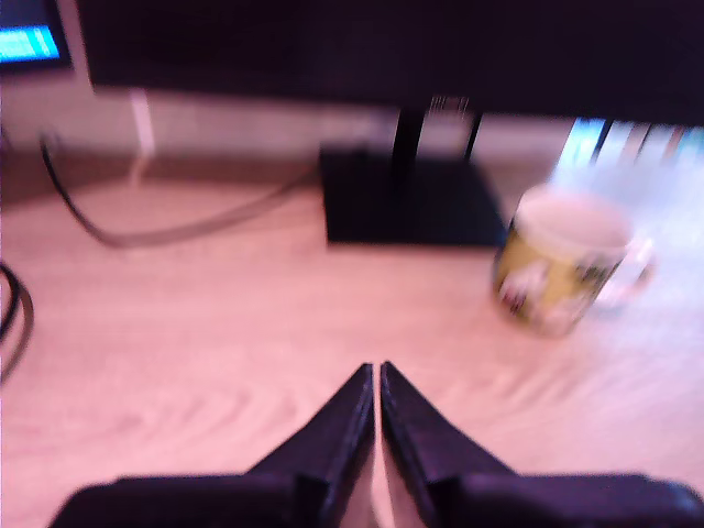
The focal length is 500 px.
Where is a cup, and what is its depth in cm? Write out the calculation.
Location: (541, 292)
Endpoints: (545, 333), (602, 199)
Size in pixels = √((602 − 545)² + (333 − 199)²) = 146 px
Actual size ≈ 11.2 cm
Depth = focal length × actual size / size in pixels = 500 × 11.2 / 146 = 38.4 cm
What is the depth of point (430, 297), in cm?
39.9
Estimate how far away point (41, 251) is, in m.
0.393
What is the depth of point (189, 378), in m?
0.316
